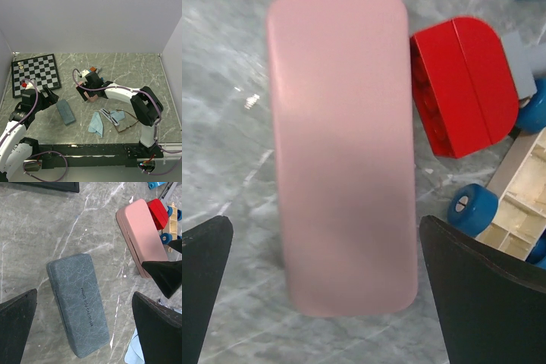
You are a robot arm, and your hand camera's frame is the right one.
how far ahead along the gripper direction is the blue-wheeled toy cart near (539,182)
Around 3.9 cm.

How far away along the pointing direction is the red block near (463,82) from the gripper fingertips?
Around 5.5 cm.

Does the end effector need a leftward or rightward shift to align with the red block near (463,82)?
Right.

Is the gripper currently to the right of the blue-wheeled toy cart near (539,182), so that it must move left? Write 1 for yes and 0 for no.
0

